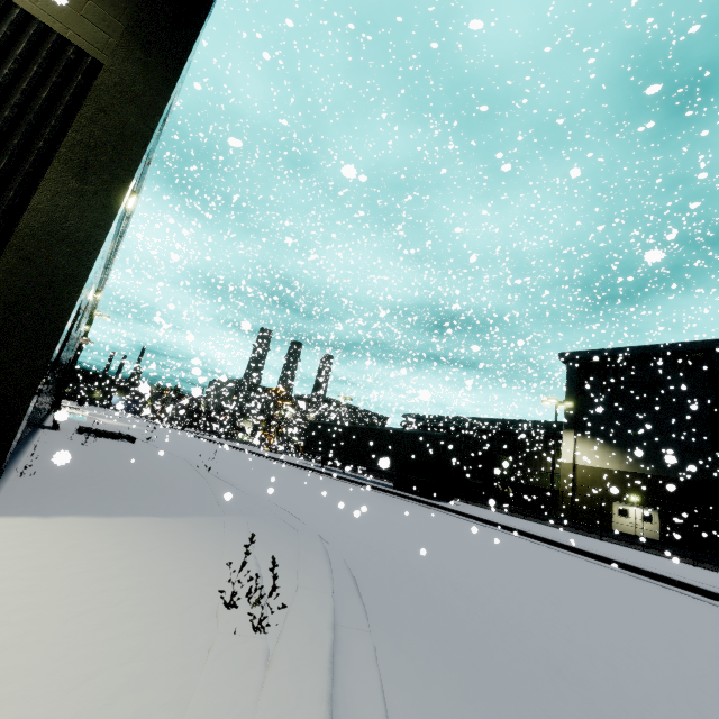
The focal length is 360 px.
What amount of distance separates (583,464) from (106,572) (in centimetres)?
3778

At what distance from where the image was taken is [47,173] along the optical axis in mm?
3865

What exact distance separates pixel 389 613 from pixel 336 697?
1809 millimetres

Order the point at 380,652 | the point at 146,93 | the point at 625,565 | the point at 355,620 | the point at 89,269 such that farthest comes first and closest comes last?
the point at 625,565, the point at 146,93, the point at 89,269, the point at 355,620, the point at 380,652

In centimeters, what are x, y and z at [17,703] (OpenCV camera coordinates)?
(-142, 143, 149)

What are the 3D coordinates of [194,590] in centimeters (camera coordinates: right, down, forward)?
(-129, 181, 281)

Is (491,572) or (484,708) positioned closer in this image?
(484,708)

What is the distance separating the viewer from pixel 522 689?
2934mm

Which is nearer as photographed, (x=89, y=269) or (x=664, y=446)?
(x=89, y=269)

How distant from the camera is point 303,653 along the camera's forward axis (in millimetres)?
2217

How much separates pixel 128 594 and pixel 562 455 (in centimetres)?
3783

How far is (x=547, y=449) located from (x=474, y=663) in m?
38.7

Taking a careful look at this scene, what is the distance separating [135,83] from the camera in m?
4.47

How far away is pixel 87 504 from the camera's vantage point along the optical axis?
14.7 feet

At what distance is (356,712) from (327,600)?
1.00 m

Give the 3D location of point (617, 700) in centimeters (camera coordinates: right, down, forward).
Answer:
(221, 293, 309)

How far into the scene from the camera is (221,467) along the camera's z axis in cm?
1538

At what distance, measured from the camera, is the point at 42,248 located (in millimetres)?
3789

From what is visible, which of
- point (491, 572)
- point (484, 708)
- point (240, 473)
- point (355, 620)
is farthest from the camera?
point (240, 473)

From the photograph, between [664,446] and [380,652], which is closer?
[380,652]

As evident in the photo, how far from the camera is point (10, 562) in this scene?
2635 mm

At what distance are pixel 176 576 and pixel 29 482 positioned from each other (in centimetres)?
366

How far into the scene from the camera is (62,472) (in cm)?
615
